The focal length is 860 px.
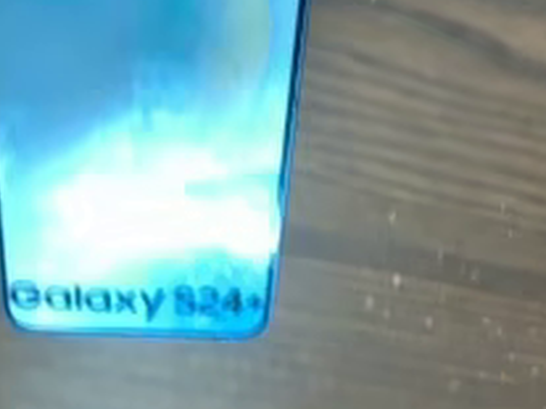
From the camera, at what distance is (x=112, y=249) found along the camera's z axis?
22.5cm

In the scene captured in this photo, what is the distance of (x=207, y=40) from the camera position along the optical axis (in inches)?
7.67

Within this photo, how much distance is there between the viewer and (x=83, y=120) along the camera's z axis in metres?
0.203

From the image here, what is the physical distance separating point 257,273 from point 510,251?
7.3cm

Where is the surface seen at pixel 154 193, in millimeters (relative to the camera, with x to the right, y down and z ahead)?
(-31, -3, 217)

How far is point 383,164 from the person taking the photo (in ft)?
0.754

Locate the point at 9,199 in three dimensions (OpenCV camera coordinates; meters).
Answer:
(-0.067, -0.001, 0.214)

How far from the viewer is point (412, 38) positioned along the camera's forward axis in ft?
0.689

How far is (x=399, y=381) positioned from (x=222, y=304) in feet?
0.230

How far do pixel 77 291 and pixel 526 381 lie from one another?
144 mm

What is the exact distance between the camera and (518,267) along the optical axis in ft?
0.834

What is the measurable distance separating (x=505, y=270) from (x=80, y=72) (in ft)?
0.441

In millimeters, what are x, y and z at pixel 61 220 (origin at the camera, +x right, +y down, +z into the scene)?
(-55, 4, 218)

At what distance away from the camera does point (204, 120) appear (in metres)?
0.207

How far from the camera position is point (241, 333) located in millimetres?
245

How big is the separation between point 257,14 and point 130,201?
59 mm

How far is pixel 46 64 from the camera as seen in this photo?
19.4 centimetres

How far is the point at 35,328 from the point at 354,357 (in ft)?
0.316
